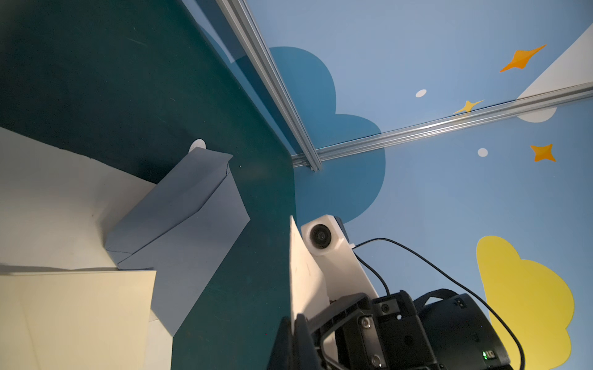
What distance is the surface at (x=291, y=144) from the camera at in centimetres? Answer in JSON.
Answer:
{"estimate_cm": 68.0}
Depth order question: does the surface at (x=400, y=209) come after the surface at (x=71, y=35) going away from the camera? Answer in JSON.
Answer:
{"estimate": true}
If I'm looking through this camera, how far away is the surface at (x=385, y=111) in centimetres? Answer in JSON.
Answer:
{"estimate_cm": 57.6}
What distance separates the surface at (x=155, y=336) from the surface at (x=265, y=228) in centimetres? Answer in JSON.
Answer:
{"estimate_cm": 27.1}
Distance to the surface at (x=498, y=250) exceeds distance to the surface at (x=265, y=228) by how much in centimetres? Answer in JSON.
Answer:
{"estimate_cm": 9.6}
